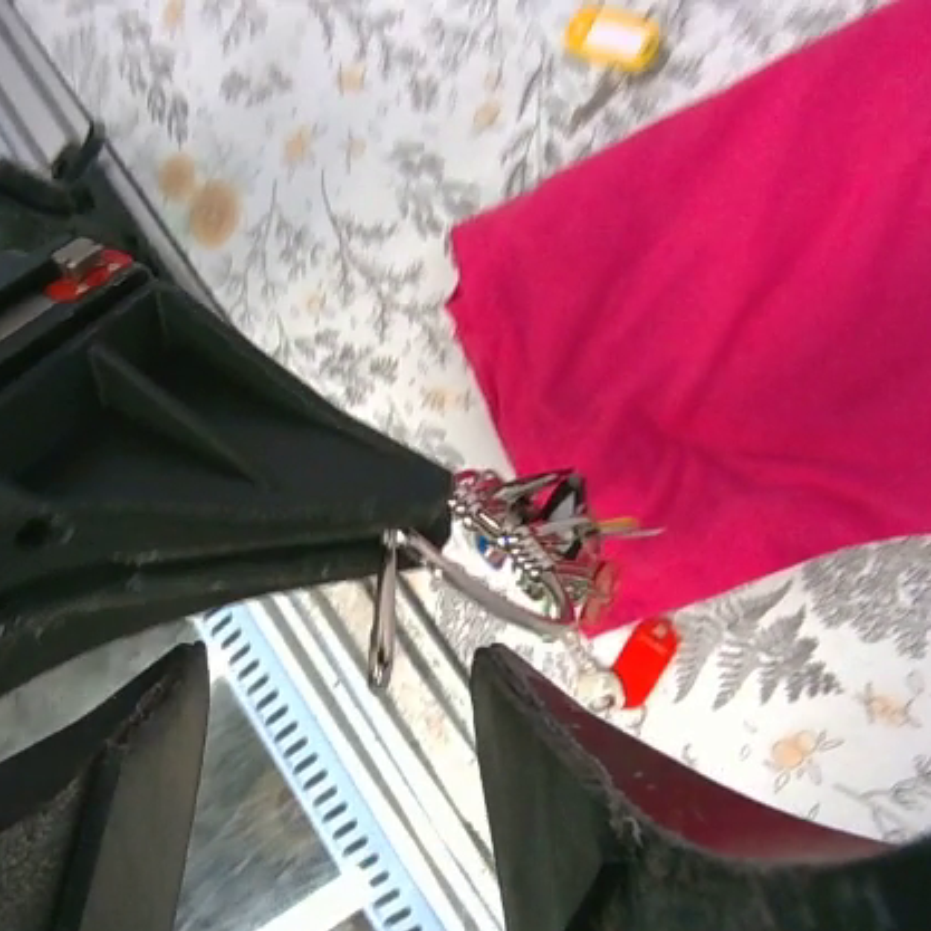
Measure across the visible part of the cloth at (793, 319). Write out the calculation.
True span ≈ 20.8 cm
Edge pixels: (731, 89), (853, 542)
Span in the image = √((853 − 731)² + (542 − 89)²) = 469 px
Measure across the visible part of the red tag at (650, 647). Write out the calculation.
True span ≈ 4.1 cm
Edge pixels: (623, 691), (669, 620)
Span in the image = √((669 − 623)² + (691 − 620)²) = 85 px
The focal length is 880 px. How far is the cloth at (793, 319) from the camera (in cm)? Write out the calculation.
Depth = focal length × true span ÷ span in the image = 880 × 20.8 ÷ 469 = 39.0 cm
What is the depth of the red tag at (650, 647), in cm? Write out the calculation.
Depth = focal length × true span ÷ span in the image = 880 × 4.1 ÷ 85 = 42.4 cm
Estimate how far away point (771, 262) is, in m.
0.377
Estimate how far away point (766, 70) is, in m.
0.383
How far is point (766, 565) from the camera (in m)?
0.377
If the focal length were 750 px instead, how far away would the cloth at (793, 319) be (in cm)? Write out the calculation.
Depth = focal length × true span ÷ span in the image = 750 × 20.8 ÷ 469 = 33.3 cm
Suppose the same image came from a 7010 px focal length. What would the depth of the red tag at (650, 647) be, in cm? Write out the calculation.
Depth = focal length × true span ÷ span in the image = 7010 × 4.1 ÷ 85 = 338.1 cm
